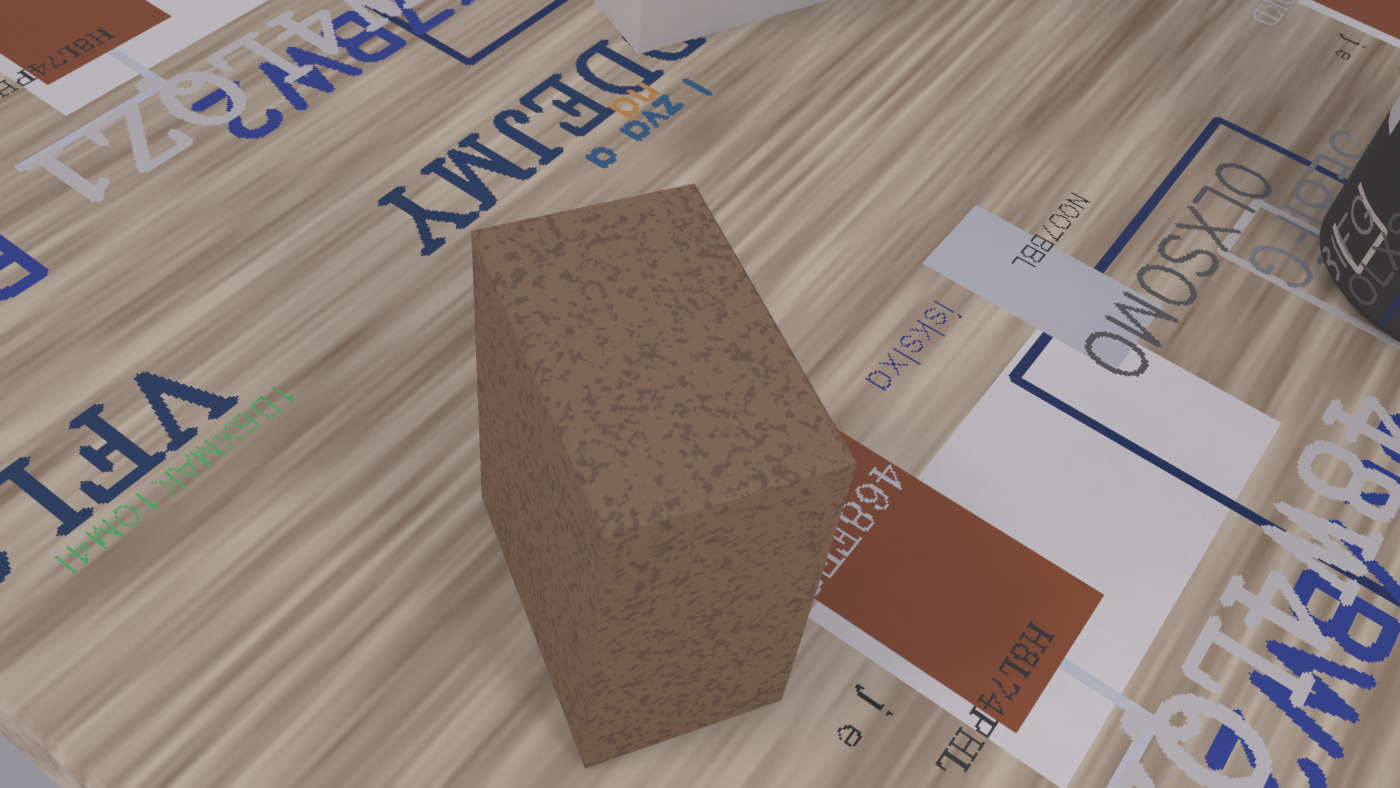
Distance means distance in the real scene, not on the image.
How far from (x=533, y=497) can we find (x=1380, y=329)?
9.37 inches

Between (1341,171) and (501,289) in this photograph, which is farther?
(1341,171)

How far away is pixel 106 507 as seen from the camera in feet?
0.95

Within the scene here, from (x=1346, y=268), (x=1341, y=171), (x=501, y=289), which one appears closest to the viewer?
(x=501, y=289)

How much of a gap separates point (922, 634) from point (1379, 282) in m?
0.16

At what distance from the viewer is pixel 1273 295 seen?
364 millimetres

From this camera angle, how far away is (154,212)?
343mm

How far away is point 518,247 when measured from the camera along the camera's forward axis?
9.21 inches

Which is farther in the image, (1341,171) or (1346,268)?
(1341,171)

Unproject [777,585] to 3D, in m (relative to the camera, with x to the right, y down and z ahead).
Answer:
(0.013, 0.032, 0.235)

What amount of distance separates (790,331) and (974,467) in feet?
0.18

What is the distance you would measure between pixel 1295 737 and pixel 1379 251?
13.3cm

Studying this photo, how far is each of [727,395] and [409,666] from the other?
98 mm

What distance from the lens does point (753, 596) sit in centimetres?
23.5

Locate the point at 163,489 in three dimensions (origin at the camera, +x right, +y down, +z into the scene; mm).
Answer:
(-113, 20, 293)

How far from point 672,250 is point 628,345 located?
23 millimetres

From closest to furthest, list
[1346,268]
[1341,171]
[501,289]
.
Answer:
1. [501,289]
2. [1346,268]
3. [1341,171]

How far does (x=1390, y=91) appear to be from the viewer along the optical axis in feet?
1.40

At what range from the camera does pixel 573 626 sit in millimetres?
239

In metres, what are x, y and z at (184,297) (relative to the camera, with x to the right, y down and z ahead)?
(-0.121, -0.023, 0.327)

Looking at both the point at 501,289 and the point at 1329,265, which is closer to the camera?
the point at 501,289

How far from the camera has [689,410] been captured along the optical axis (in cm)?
21.6

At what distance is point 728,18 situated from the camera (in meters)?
0.41
